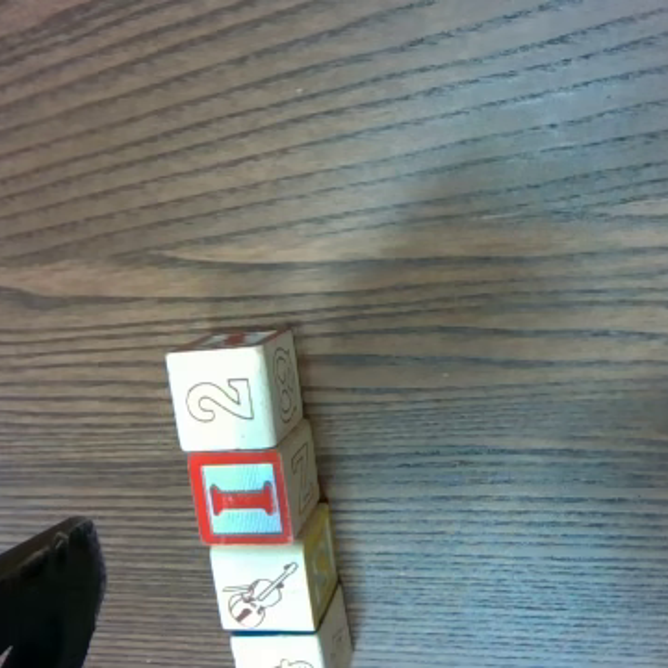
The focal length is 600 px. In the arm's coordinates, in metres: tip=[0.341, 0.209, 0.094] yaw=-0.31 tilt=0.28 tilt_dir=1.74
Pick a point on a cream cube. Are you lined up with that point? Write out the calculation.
Cream cube: pixel (232, 372)
Where the gripper would land: (433, 385)
Offset right in the image ~ -0.056 m
Offset up in the image ~ 0.008 m
Image right, in the arm's axes = (cos(yaw), sin(yaw)) = (cos(-0.31), sin(-0.31)) = (0.952, -0.305)
Image up, in the arm's axes = (-sin(yaw), cos(yaw)) = (0.305, 0.952)
Move = offset right * image right + offset up * image up = -0.056 * (0.952, -0.305) + 0.008 * (0.305, 0.952) = (-0.051, 0.025) m
Goal = tip + move = (0.341, 0.209) + (-0.051, 0.025) = (0.290, 0.234) m
Length of the move = sqrt((-0.051)**2 + 0.025**2) = 0.057 m
Lined up (within 0.02 m)? 0.057 >= 0.02, so no
